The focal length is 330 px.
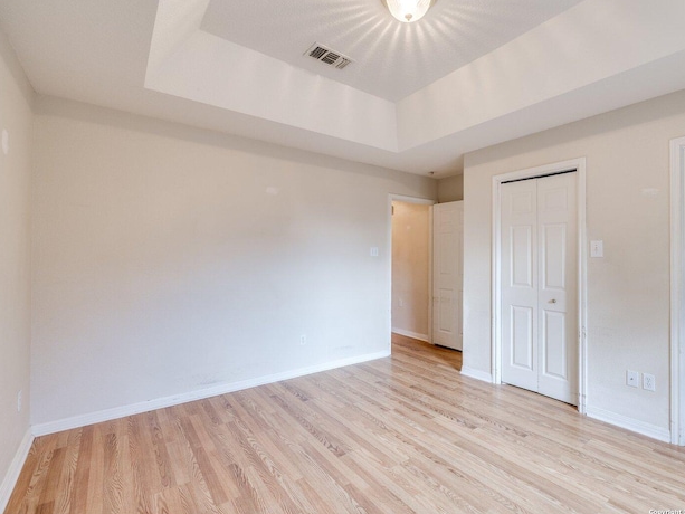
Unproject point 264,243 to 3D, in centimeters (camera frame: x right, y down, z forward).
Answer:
(-80, -14, 337)

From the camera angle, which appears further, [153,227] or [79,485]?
[153,227]

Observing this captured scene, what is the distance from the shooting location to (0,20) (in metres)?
1.65

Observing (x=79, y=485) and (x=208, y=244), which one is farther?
(x=208, y=244)

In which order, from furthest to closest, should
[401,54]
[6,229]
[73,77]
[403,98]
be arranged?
[403,98]
[401,54]
[73,77]
[6,229]

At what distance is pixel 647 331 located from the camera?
239cm

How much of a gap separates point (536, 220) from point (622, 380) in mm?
1444

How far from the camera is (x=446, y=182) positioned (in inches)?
189

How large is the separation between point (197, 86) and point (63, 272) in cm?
170

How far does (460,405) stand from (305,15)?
3243 millimetres

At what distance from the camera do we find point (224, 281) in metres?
3.14

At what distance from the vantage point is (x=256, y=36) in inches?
94.6

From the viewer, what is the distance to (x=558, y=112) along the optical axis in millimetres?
2590

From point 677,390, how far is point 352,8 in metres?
3.39

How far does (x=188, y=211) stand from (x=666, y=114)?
12.4ft

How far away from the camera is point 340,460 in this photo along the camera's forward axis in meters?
2.10

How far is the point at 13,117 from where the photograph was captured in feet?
6.35

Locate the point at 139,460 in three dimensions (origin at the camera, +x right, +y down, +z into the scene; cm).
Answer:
(-129, 129, 210)

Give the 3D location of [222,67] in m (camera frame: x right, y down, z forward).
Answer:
(-0.90, -1.43, 2.49)

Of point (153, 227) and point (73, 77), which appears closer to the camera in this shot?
point (73, 77)

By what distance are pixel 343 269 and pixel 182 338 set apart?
1.84 metres

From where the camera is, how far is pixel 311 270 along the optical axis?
3700 mm

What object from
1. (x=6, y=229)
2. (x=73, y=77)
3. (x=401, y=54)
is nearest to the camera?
(x=6, y=229)
